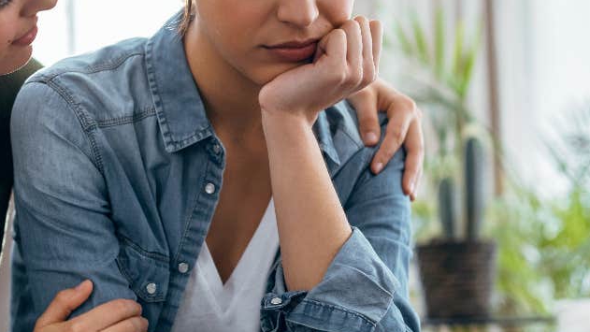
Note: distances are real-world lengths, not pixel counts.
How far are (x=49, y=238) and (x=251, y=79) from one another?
315mm

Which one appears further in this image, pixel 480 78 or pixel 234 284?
pixel 480 78

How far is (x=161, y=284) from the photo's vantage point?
1.31 metres

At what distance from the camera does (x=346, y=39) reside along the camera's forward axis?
133 centimetres

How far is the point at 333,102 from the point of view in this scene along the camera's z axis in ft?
4.38

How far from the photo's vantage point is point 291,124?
52.0 inches

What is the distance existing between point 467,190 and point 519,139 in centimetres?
64

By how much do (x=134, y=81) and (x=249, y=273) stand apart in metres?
0.27

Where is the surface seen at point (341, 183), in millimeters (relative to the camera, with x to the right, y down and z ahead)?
(56, 21, 1428)

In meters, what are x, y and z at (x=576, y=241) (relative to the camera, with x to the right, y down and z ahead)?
(0.64, 0.17, 2.76)

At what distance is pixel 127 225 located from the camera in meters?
1.32

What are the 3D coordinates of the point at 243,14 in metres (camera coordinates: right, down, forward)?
(-0.06, -0.17, 1.30)

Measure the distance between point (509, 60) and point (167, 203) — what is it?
200 centimetres

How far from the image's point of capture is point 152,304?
131cm

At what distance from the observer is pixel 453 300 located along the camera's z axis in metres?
2.63

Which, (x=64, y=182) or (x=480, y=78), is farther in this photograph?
(x=480, y=78)

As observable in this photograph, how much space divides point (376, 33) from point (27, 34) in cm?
41

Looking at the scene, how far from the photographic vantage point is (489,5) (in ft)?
10.8

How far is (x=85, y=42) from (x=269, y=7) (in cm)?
375

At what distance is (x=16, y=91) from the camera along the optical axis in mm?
1397
